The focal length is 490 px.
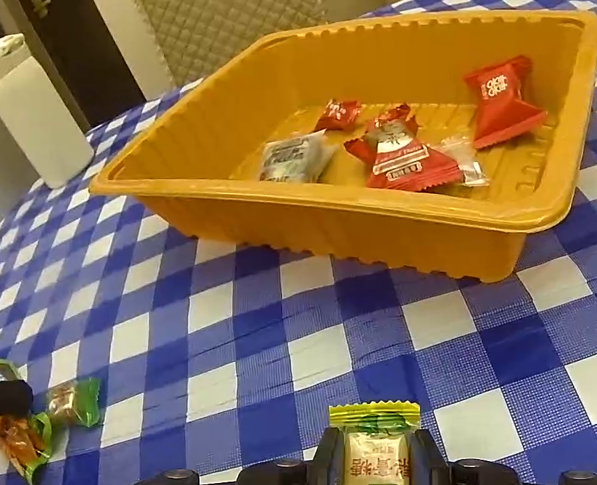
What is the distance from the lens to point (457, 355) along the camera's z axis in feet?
0.630

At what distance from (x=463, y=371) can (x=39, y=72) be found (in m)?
0.520

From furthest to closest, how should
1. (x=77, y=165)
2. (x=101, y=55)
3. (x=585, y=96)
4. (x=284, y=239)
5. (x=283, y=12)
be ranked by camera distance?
(x=101, y=55) > (x=283, y=12) > (x=77, y=165) > (x=284, y=239) > (x=585, y=96)

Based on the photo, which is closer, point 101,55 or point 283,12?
point 283,12

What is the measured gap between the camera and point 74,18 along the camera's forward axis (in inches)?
105.18

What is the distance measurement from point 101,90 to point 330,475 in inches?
132.56

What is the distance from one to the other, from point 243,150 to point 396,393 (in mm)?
245

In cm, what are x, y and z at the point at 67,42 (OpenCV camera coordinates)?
(-150.9, -132.2, 277.4)

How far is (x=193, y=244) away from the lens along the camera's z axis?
0.322 metres

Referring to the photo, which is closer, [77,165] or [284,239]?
[284,239]

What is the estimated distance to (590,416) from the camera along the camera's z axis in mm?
151

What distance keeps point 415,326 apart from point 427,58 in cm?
21.3

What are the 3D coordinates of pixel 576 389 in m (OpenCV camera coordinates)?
(0.104, 0.054, 0.161)

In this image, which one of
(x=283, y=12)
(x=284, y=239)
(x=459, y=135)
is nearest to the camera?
(x=284, y=239)

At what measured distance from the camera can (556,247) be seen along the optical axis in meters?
0.213

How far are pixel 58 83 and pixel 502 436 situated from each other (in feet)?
11.091

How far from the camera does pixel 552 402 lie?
16.1 centimetres

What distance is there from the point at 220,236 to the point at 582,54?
23.2cm

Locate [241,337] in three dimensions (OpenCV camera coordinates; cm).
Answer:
(-2.9, 4.7, 24.4)

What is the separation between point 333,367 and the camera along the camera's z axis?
21.1 cm

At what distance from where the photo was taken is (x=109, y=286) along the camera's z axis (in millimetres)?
328

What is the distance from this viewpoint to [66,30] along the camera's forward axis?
8.946 ft

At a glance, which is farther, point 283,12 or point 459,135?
point 283,12
